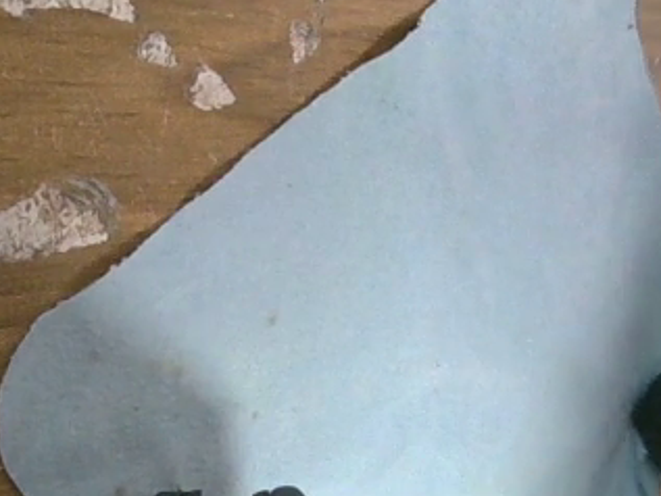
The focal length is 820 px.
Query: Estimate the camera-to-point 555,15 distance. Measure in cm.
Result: 13.8
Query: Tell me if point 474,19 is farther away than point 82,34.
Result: yes
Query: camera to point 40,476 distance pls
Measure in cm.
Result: 8.0
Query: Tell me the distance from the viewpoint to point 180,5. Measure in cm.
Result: 8.3
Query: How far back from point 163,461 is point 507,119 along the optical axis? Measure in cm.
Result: 4.1
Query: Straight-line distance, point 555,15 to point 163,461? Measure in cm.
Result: 9.5
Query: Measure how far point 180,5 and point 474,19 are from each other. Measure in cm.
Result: 5.3
